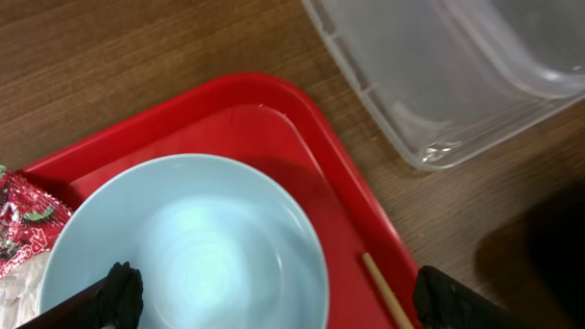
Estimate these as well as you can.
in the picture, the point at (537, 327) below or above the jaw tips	below
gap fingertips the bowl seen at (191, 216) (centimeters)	10.1
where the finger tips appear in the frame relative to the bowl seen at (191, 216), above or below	below
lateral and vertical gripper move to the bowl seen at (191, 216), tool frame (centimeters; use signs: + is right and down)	-5.0, 3.1
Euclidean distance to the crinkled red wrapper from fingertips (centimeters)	15.9
